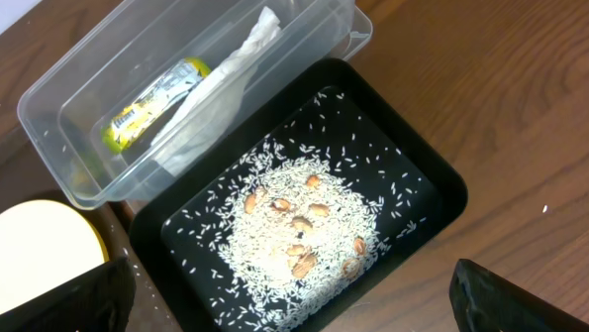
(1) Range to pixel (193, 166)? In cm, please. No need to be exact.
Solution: 31 cm
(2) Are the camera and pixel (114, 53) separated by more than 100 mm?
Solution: Yes
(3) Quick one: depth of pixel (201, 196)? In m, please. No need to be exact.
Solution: 0.34 m
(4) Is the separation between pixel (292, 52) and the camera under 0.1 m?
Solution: No
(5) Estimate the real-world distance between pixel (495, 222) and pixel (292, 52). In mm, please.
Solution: 243 mm
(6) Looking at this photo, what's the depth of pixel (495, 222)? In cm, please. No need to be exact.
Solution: 29 cm
